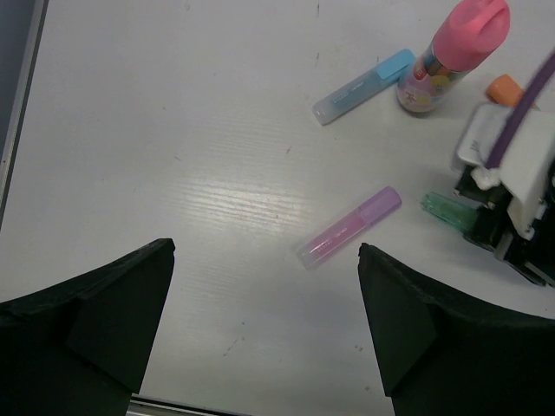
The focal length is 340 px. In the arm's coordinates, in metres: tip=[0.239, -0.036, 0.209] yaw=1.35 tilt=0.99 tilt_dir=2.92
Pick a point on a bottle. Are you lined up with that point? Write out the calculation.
Bottle: pixel (451, 56)
Where the gripper would land if it went straight down: (271, 249)
Offset right in the picture ≈ 0.134 m
Offset up in the picture ≈ 0.143 m
Picture right, in the arm's axes = (cos(yaw), sin(yaw)) = (cos(1.35), sin(1.35)) = (0.219, 0.976)
Picture up, in the arm's axes = (-sin(yaw), cos(yaw)) = (-0.976, 0.219)
Move = offset right · picture right + offset up · picture up = 0.134 · (0.219, 0.976) + 0.143 · (-0.976, 0.219) = (-0.110, 0.162) m
Goal = tip + move = (0.239, -0.036) + (-0.110, 0.162) = (0.129, 0.126) m
Distance to move = √((-0.110)² + 0.162²) = 0.196 m
Lined up (within 0.02 m)? 0.196 ≥ 0.02, so no
